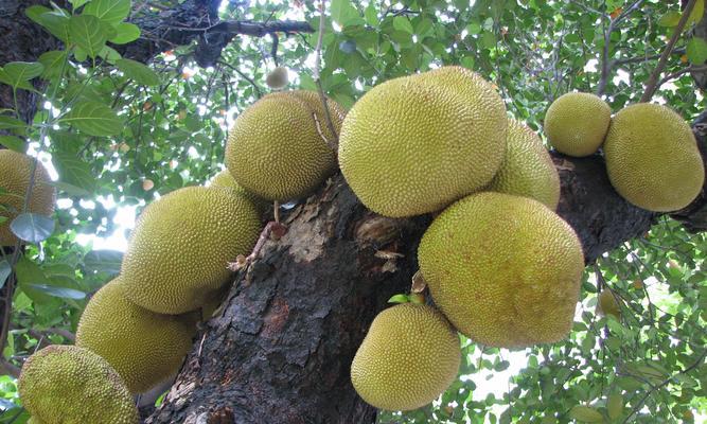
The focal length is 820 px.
- Before the grasp: does the green leaf at pixel [94, 119] fit within a 0.03 meters grip aperture? Answer yes or no.
- no
- Before the grasp: does the jackfruit at pixel [422, 141] fit within a 0.4 meters grip aperture? Answer yes or no.
- yes
- Before the grasp: does the small jackfruit at pixel [502, 268] fit within a 0.6 meters grip aperture? Answer yes or no.
- yes
- Give the depth of the jackfruit at pixel [422, 141] relative to the camera. I need it in m. Tell me briefly.
- Its depth is about 1.49 meters.
- What's the distance to the green leaf at pixel [94, 119] from the camera position? I need it in m. Tell me briefly.
- 1.76 meters, roughly.
- Measure how far the green leaf at pixel [94, 119] and the small jackfruit at pixel [502, 268] are from each other. I need it in m. Tell me briefly.
- About 0.92 meters apart.
